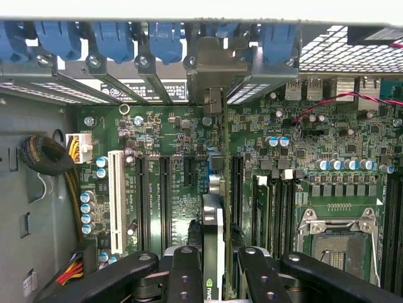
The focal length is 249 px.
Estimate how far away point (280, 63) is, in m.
0.104
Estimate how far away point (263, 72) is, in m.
0.104
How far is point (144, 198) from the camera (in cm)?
21.7
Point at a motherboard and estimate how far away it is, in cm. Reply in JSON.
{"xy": [170, 125], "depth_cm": 21.3}
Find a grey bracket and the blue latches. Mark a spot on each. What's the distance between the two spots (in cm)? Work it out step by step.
Grey bracket: pixel (214, 63), depth ≈ 10.2 cm
Blue latches: pixel (113, 38), depth ≈ 8.8 cm
Difference in the image plane ≈ 3.7 cm
Depth difference = 10.2 - 8.8 = 1.4 cm
Distance = √(difference in the image plane² + depth difference²) = √(3.7² + 1.4²) = 4.0 cm
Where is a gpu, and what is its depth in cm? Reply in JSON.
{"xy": [212, 220], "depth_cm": 13.2}
